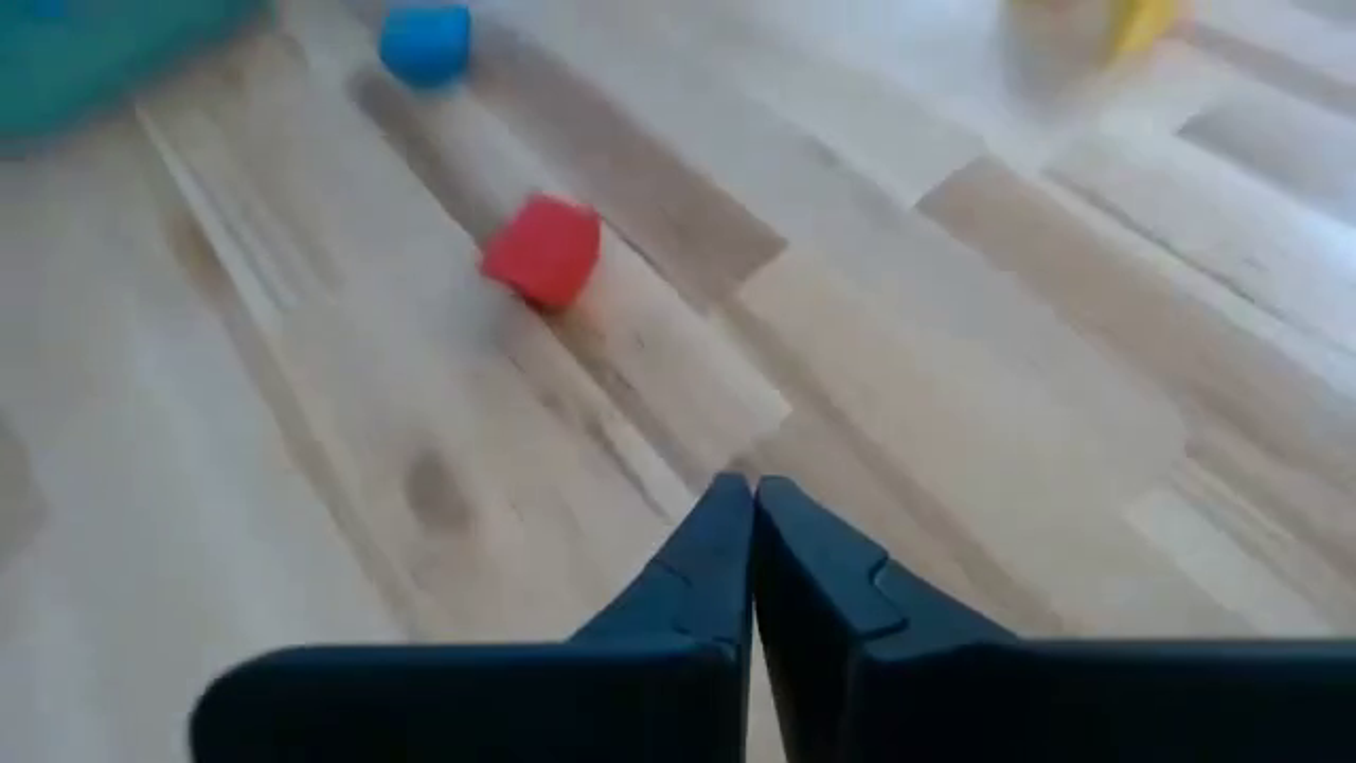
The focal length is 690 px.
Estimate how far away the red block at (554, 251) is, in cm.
25.2
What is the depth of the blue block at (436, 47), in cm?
31.8
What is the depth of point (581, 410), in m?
0.238
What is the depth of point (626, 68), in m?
0.316
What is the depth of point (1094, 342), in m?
0.223
